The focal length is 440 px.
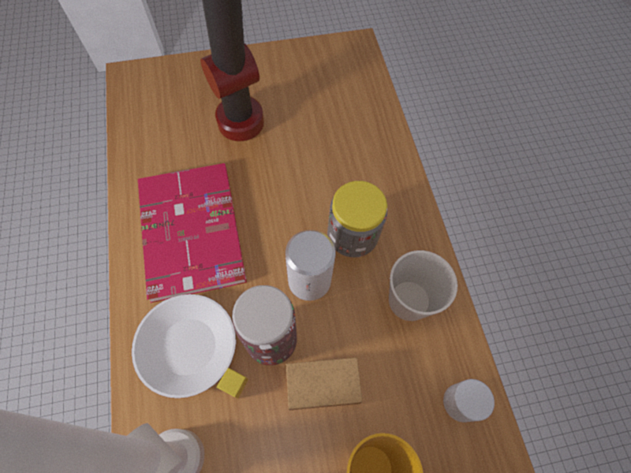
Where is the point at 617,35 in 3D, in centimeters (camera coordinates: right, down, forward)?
(126.4, -84.2, 184.7)

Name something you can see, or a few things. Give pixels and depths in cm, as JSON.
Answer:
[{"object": "cylinder", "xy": [468, 401], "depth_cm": 57.1}, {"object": "plate", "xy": [183, 346], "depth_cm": 64.4}, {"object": "can", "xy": [310, 264], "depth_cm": 57.5}, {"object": "jar", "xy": [356, 218], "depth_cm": 62.0}]

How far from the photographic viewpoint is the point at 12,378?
123.1 centimetres

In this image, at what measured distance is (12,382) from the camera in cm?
122.6

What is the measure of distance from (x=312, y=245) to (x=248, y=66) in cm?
30.5

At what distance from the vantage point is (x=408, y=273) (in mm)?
669

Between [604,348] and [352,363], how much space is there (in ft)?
3.503

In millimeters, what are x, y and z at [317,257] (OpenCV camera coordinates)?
(3, 27, 579)

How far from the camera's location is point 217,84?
2.194ft

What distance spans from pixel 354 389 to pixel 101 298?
101.5cm

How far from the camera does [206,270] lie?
0.679 m

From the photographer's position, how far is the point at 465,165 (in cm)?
155.9

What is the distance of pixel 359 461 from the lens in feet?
1.922

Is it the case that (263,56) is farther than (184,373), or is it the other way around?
(263,56)

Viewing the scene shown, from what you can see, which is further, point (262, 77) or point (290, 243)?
point (262, 77)

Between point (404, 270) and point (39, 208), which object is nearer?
point (404, 270)

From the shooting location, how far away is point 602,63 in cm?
177.7

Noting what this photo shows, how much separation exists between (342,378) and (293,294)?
0.151 metres
